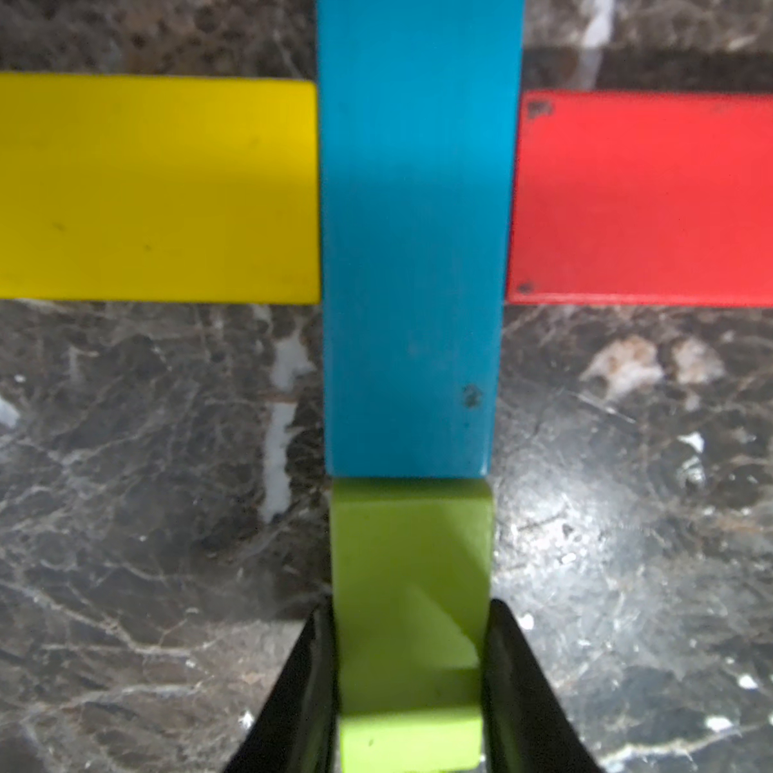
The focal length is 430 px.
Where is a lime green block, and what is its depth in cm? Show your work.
Pixel: (408, 529)
Edge pixels: (335, 626), (485, 626)
Apparent size = 485 - 335 = 150 px
Physical size ≈ 2.9 cm
Depth = focal length · physical size / apparent size = 430 · 2.9 / 150 = 8.3 cm
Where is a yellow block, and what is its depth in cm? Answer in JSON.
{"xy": [95, 186], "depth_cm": 6.5}
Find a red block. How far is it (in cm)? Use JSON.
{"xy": [688, 200], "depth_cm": 6.7}
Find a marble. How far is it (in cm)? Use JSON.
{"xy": [761, 565], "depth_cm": 9.9}
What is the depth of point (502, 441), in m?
0.091
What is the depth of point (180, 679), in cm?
10.4
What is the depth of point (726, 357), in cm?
8.8
